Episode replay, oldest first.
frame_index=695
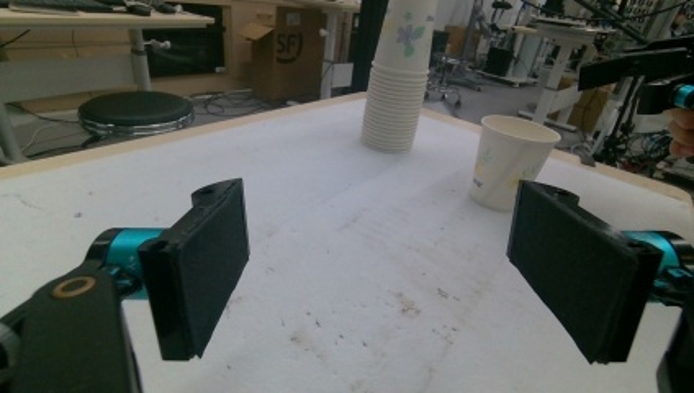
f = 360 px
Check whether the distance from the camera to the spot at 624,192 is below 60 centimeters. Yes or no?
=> yes
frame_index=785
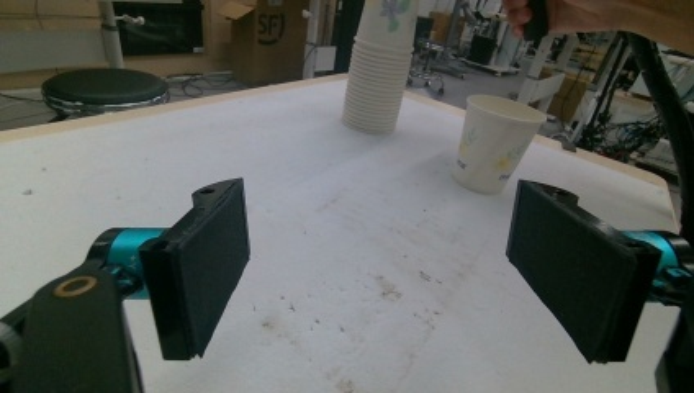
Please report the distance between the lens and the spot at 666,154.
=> 217.6 centimeters
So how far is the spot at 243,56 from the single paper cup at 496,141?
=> 248.9 centimeters
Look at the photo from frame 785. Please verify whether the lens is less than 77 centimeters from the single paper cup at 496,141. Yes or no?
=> yes
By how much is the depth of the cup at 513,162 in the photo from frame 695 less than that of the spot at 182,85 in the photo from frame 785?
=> 200.0 centimeters
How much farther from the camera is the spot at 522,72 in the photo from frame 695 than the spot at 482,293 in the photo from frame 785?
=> 374.7 centimeters
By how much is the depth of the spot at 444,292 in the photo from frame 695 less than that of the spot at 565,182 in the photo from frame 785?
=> 16.9 centimeters
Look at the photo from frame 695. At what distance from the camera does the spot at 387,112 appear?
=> 43.4 centimeters
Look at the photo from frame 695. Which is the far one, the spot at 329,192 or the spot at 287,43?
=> the spot at 287,43
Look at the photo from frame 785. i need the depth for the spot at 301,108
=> 48.4 centimeters
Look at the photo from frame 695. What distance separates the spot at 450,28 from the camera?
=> 388.3 centimeters
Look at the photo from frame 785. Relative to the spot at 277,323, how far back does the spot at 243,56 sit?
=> 227.6 centimeters
